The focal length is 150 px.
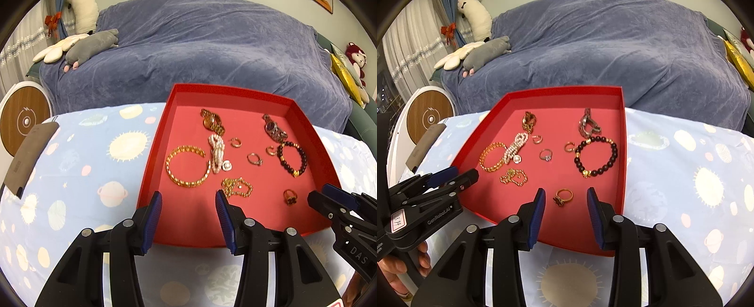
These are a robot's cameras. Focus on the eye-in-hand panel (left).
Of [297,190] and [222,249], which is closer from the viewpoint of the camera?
[222,249]

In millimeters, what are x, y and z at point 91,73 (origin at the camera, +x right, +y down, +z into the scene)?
(-534, -462, 556)

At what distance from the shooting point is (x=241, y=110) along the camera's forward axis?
0.856 ft

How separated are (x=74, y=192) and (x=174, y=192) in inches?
5.84

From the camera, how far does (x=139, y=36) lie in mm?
736

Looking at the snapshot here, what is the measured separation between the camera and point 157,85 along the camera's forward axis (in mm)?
618

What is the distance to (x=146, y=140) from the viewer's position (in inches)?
8.52

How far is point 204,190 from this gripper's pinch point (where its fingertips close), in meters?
0.041

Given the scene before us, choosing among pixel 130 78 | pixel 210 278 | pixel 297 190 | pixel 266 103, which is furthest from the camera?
pixel 130 78

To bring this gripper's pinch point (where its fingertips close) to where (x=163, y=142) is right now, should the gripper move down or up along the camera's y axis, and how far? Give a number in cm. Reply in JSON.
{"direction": "up", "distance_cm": 5.6}

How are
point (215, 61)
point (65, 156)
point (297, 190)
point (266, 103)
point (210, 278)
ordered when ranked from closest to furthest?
1. point (210, 278)
2. point (297, 190)
3. point (65, 156)
4. point (266, 103)
5. point (215, 61)

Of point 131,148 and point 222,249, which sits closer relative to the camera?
point 222,249

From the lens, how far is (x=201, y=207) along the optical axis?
0.155 metres

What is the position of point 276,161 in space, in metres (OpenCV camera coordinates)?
(0.132, 0.004, 0.193)

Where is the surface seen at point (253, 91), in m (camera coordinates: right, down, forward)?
(0.115, -0.121, 0.228)

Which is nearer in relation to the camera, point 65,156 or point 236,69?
point 65,156

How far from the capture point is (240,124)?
239mm

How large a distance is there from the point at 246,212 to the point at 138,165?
148 mm

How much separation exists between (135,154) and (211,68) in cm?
55.9

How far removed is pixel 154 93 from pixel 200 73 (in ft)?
0.794

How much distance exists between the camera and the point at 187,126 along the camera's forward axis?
233mm

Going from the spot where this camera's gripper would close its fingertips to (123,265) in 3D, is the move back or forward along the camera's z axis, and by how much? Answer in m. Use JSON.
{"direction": "back", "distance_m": 0.085}

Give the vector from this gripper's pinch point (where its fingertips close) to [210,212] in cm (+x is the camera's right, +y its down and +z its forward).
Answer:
(2.3, 2.4, 2.1)

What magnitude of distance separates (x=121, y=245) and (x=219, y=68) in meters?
0.687

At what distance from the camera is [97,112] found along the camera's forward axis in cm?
26.4

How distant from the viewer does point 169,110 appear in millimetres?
208

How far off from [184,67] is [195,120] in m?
0.468
